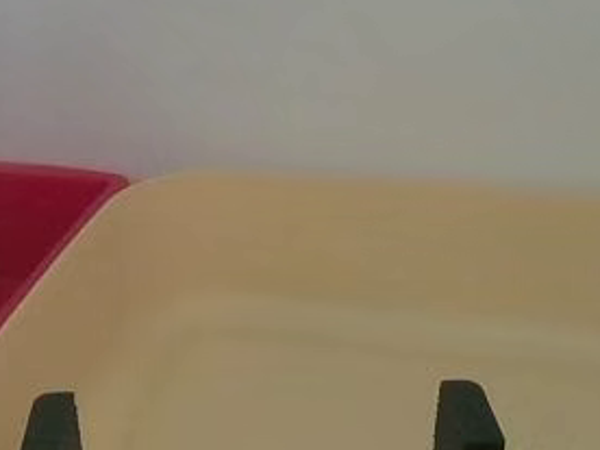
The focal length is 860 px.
### Work out how far point x=585, y=372 is from the camera's viewpoint. In metres, please. Number only.
0.420

### How far off is point x=522, y=246 from whoever took this picture? In metres, please. Number only.
0.435

### Estimate how far from the lens point x=288, y=220 is. In metres, please. Number only.
0.433

### Estimate the real-world distance between point x=585, y=372 and point x=266, y=390. In metres, please. Number only.
0.153

### Checking: how far is point x=216, y=411 from my camera right now? In metres, please. Number only.
0.383

### Which of point x=357, y=129 and point x=53, y=259 is at the greater distance from the camera?
point x=357, y=129

